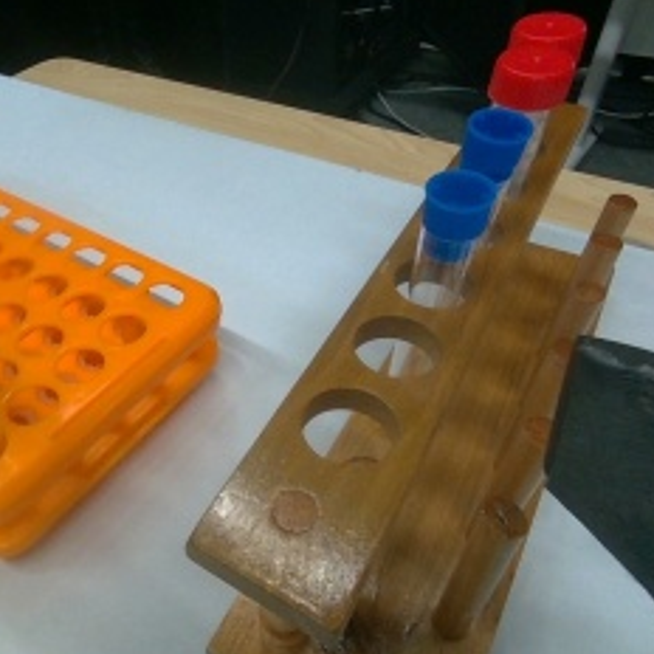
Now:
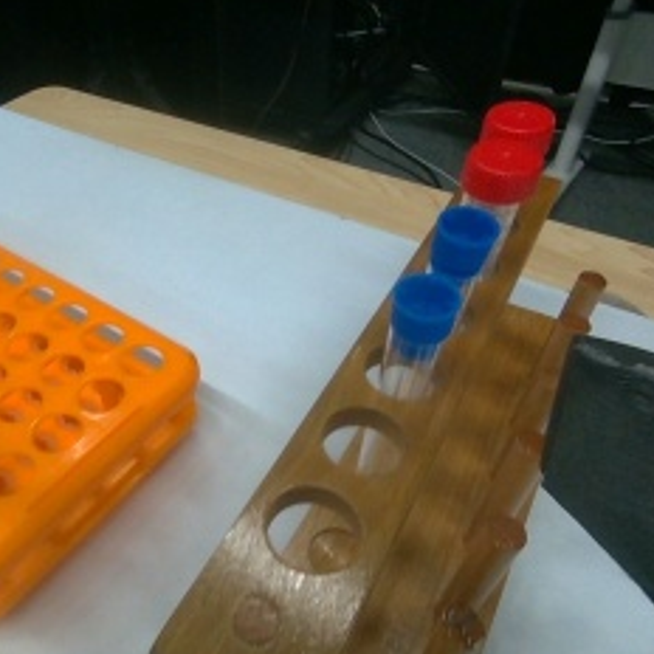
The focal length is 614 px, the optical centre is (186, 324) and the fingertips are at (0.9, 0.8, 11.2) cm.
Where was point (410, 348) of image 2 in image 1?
[443, 246]
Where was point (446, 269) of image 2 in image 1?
[479, 170]
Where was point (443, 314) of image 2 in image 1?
[478, 206]
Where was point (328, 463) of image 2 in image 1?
[361, 367]
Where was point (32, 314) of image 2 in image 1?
[49, 258]
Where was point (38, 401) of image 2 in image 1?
[59, 337]
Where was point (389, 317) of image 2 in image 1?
[420, 223]
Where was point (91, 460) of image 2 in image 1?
[113, 393]
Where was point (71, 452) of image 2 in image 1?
[94, 384]
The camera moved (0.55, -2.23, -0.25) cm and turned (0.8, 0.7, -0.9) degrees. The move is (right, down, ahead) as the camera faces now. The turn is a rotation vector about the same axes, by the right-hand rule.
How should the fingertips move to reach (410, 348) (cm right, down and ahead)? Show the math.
Same point in image 1: (443, 246)
Lens distortion: small
Without the rotation = (443, 246) rotated by (-0.8, -0.7, 0.9) degrees = (435, 259)
Disparity in y = 259 - 348 = -89 px
Pixels from centre = 259 - 324 = -65 px
Depth = (focal length × move down - pixels from centre × move ahead) / disparity = (614 × (-2.23) - (-65) × (-0.25)) / (-89) = (-1369.22 - 16.25) / (-89) = -1385.47 / (-89) = 15.6 cm
Right of the camera = (x - centre x) × depth / focal length = (410 - 186) × 15.6 / 614 = 5.7 cm
Down from the camera = (y - centre y) × depth / focal length = (348 - 324) × 15.6 / 614 = 0.6 cm
Offset = (right, down, depth) - fingertips = (5.7, 0.6, 15.6) - (0.9, 0.8, 11.2) = (4.8, -0.2, 4.4) cm
Between the fingers? no
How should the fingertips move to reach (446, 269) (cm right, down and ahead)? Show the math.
Same point in image 1: (479, 170)
Lens distortion: small
Without the rotation = (479, 170) rotated by (-0.8, -0.7, 0.9) degrees = (471, 184)
Disparity in y = 184 - 269 = -85 px
Pixels from centre = 184 - 324 = -140 px
Depth = (focal length × move down - pixels from centre × move ahead) / disparity = (614 × (-2.23) - (-140) × (-0.25)) / (-85) = (-1369.22 - 35) / (-85) = -1404.22 / (-85) = 16.5 cm
Right of the camera = (x - centre x) × depth / focal length = (446 - 186) × 16.5 / 614 = 7.0 cm
Down from the camera = (y - centre y) × depth / focal length = (269 - 324) × 16.5 / 614 = -1.5 cm
Offset = (right, down, depth) - fingertips = (7.0, -1.5, 16.5) - (0.9, 0.8, 11.2) = (6.1, -2.3, 5.3) cm
Between the fingers? no
